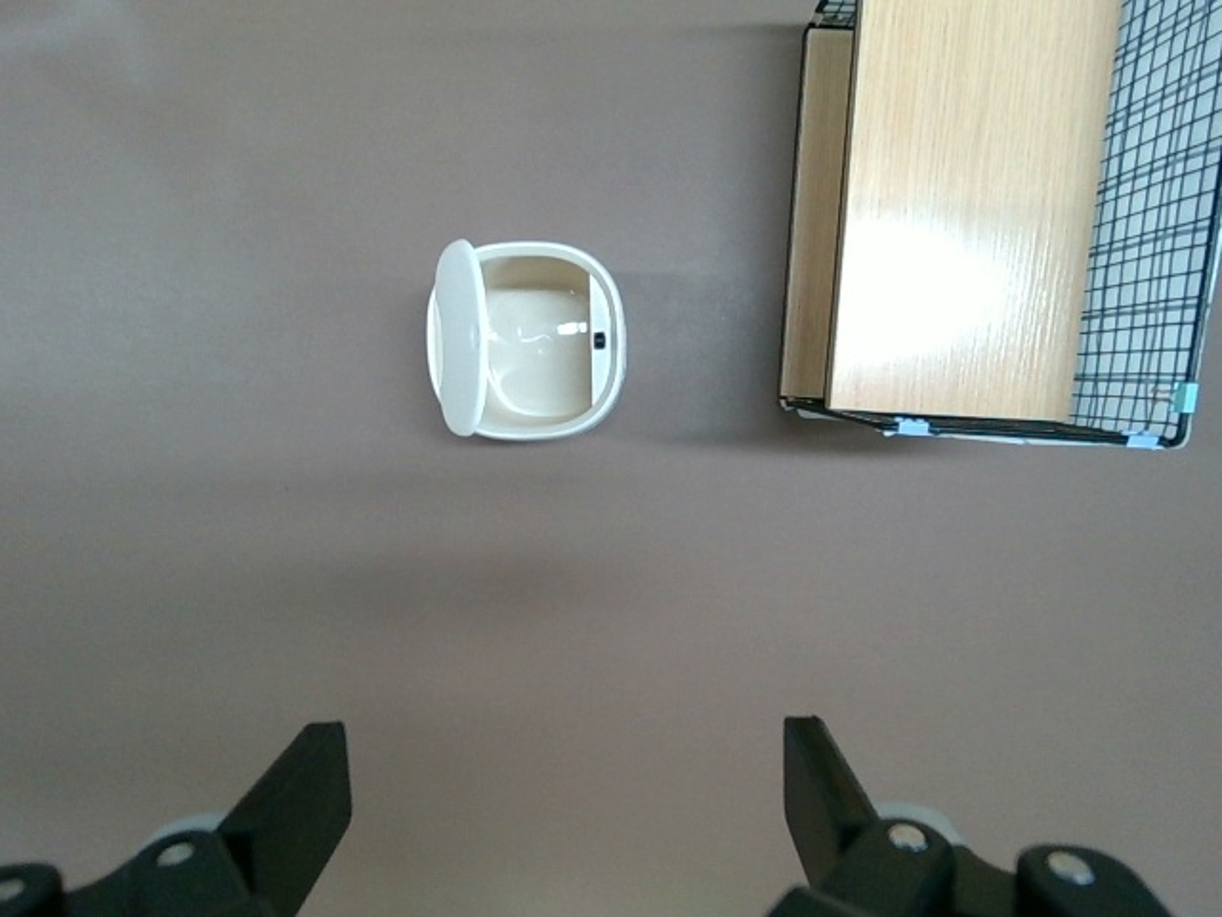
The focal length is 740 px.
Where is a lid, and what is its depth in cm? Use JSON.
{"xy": [461, 277], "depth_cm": 47.8}
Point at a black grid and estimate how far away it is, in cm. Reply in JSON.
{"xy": [1156, 211], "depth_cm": 40.4}
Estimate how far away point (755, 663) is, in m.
0.656
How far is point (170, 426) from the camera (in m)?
0.632
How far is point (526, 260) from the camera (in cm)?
49.8
